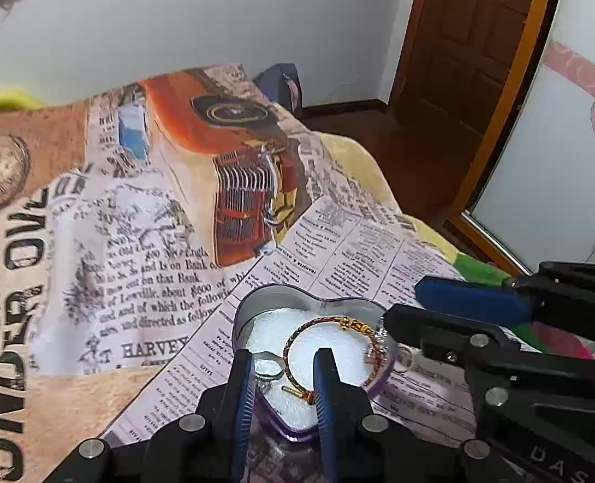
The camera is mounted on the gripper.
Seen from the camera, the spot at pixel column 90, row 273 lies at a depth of 21 centimetres.
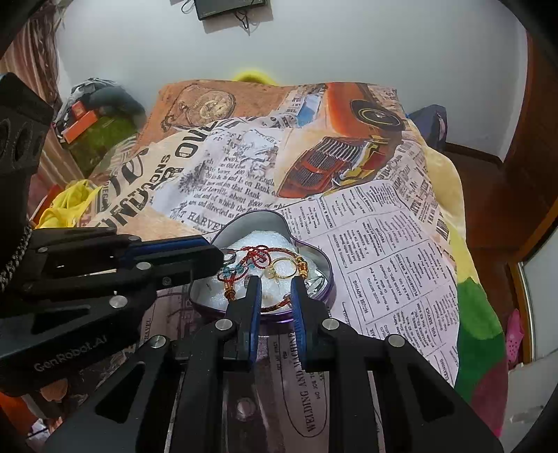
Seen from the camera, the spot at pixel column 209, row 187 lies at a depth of 25 centimetres.
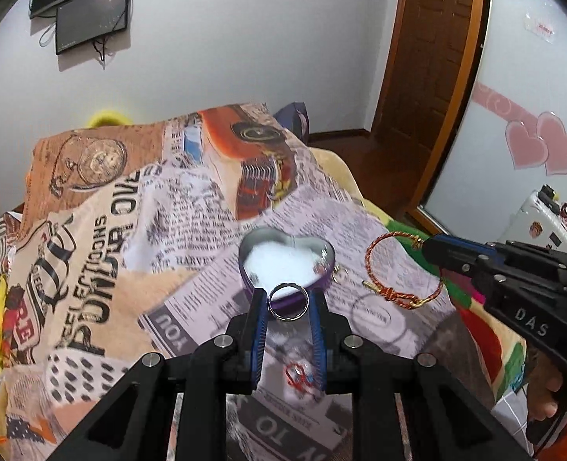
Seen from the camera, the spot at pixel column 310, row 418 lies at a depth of 14 centimetres.
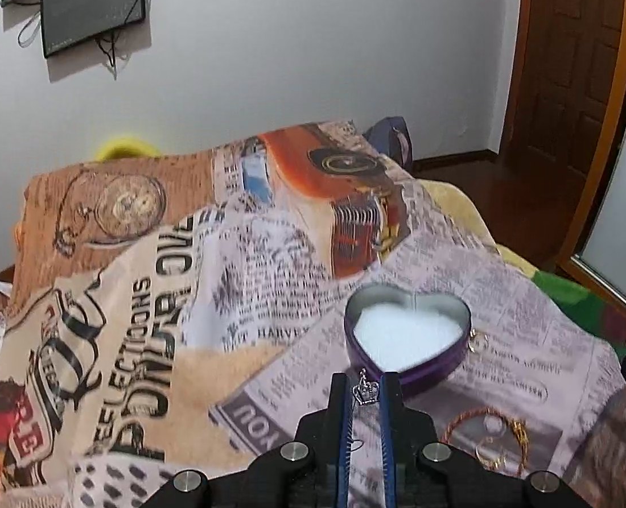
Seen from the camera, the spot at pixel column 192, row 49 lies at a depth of 110 centimetres.
